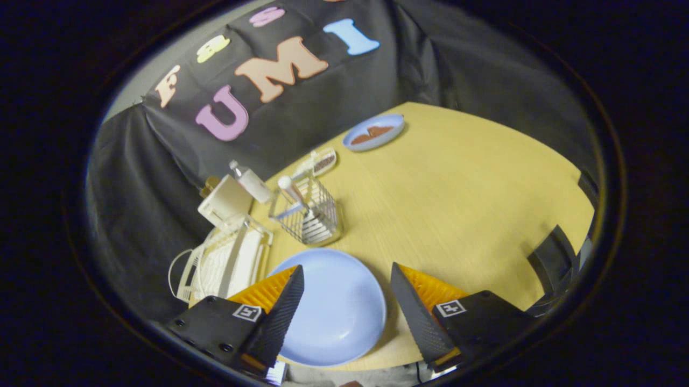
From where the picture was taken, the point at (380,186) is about 335 mm away.
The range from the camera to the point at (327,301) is 205 mm.
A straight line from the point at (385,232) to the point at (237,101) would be 896 mm long.
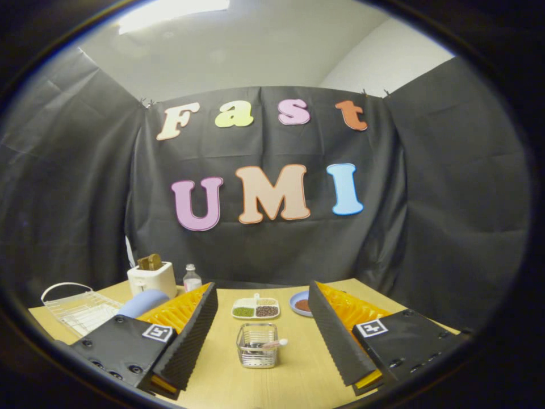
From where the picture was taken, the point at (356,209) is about 869 mm away.
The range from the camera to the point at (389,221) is 829 mm.
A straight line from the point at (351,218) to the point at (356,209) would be 64 mm long.
